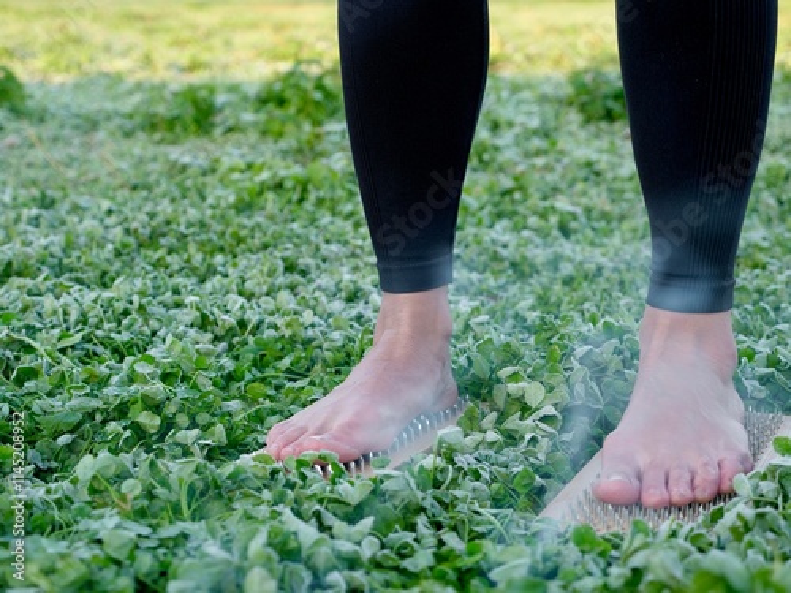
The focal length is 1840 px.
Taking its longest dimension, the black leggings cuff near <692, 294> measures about 0.08 m.
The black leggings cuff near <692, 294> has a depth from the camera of 1.70 m.
